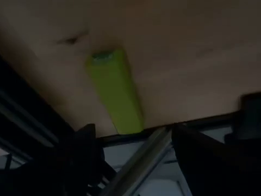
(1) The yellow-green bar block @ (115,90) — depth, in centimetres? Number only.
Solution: 12.7
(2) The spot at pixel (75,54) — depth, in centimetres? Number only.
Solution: 11.8
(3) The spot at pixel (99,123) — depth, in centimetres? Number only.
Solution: 17.6
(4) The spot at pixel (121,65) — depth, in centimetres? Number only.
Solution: 11.4
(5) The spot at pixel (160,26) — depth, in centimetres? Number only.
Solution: 10.5
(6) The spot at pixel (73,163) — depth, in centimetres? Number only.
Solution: 6.6
